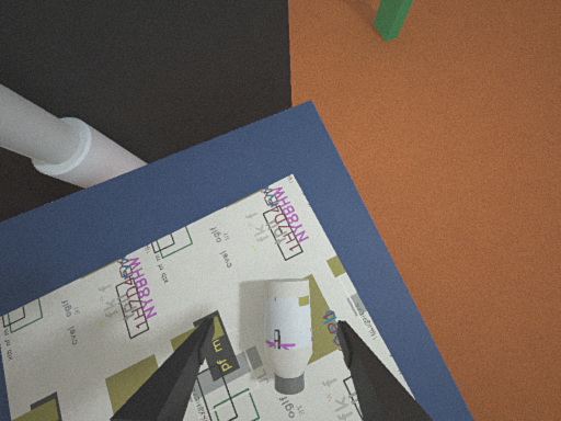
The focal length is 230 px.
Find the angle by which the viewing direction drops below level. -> 76°
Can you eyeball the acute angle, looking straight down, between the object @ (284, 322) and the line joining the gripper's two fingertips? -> 87°
